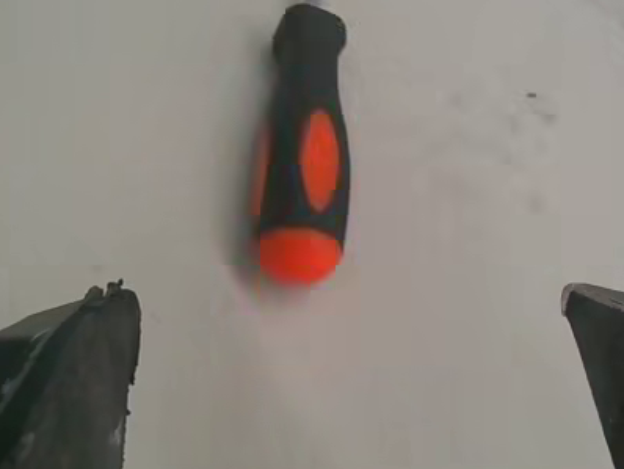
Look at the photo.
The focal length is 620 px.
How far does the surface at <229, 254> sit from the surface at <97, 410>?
I get 89 mm.
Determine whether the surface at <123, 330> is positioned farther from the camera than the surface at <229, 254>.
No
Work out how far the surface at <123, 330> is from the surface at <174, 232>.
It's about 72 mm.
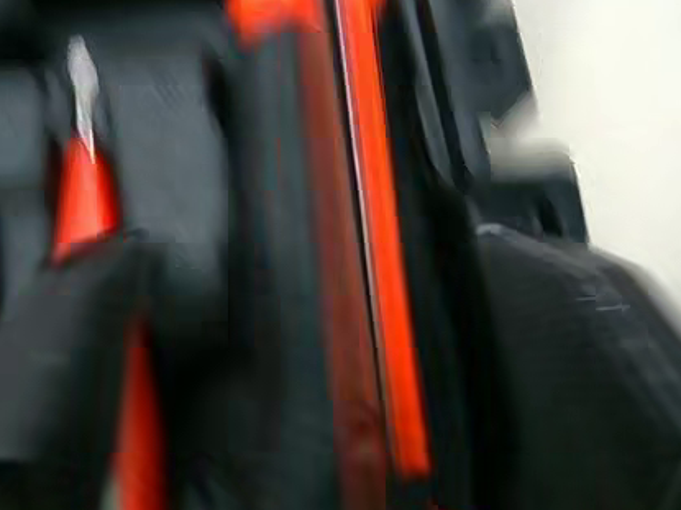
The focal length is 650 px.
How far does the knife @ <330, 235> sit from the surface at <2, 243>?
I get 56 mm.
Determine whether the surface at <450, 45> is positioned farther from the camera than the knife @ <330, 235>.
Yes
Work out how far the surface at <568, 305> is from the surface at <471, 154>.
It's about 35 mm.
